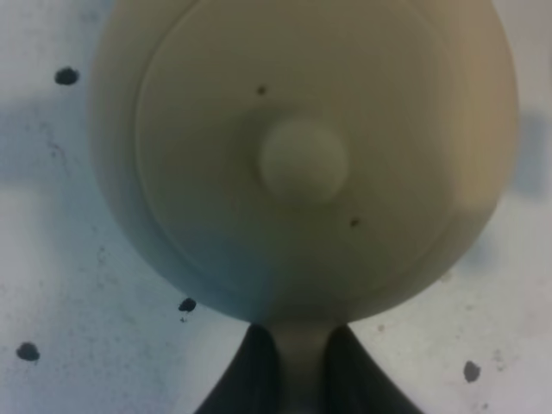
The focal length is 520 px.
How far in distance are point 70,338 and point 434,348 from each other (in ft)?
0.406

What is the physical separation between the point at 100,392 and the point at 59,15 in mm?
126

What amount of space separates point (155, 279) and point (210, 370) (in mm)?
37

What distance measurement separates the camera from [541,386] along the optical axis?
17.9cm

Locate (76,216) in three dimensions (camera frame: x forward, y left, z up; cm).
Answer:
(17.5, 6.6, -0.4)

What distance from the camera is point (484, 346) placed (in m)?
0.175

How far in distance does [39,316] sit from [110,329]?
2.5cm

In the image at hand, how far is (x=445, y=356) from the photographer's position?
176 millimetres

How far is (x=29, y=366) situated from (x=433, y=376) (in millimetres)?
139

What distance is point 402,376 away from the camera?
178 millimetres

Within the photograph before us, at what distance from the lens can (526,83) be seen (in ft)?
0.523

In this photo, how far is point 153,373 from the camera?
18.2cm

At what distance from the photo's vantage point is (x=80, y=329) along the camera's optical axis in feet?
0.597

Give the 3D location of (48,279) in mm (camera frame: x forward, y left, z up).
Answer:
(180, 77, -25)

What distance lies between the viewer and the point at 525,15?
15.8 cm

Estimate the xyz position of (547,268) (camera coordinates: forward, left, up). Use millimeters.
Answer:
(170, -87, -20)

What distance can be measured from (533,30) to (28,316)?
18.7 centimetres

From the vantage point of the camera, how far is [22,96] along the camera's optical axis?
17.0 centimetres
